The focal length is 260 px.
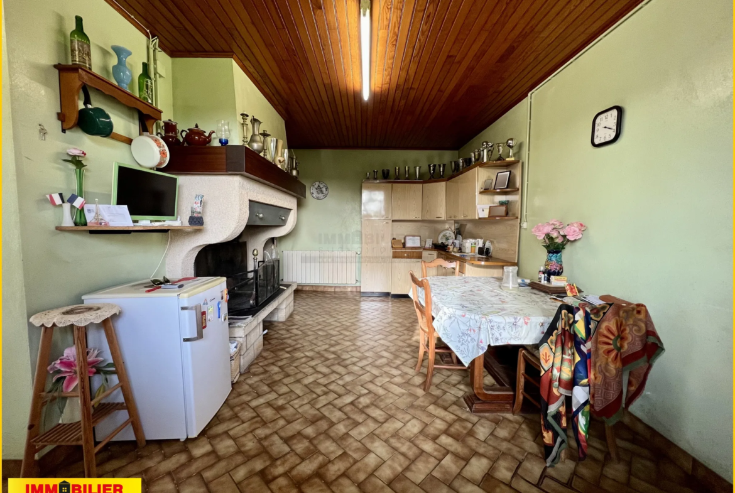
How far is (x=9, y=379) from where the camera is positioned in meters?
1.32

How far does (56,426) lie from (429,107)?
412 cm

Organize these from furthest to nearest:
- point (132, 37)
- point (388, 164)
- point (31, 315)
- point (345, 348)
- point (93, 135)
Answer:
point (388, 164), point (345, 348), point (132, 37), point (93, 135), point (31, 315)

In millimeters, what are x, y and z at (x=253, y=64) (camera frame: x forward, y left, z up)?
(2467, 1062, 1697)

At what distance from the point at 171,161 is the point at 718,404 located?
3727mm

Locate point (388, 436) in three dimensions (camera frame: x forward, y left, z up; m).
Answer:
(1.66, -0.13, -1.19)

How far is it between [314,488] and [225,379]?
1039 millimetres

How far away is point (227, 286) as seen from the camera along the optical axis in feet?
9.68

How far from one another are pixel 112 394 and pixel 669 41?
3896 mm

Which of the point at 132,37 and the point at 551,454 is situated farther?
the point at 132,37

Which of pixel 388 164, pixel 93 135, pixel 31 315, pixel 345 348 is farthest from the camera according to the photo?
pixel 388 164

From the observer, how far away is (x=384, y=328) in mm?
3432

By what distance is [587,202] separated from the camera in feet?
7.09

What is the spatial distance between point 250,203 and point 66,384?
1.62 meters

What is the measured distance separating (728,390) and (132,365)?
3.17m

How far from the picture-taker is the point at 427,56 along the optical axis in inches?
91.6

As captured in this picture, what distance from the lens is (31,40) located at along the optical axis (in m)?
1.33

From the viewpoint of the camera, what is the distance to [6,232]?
125 centimetres

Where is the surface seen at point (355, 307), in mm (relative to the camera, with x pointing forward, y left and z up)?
(4344, 191, -1000)

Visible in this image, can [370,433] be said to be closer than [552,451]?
No

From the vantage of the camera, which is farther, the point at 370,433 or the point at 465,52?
the point at 465,52

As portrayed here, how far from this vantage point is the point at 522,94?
3002mm

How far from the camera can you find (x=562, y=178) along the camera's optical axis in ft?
8.10
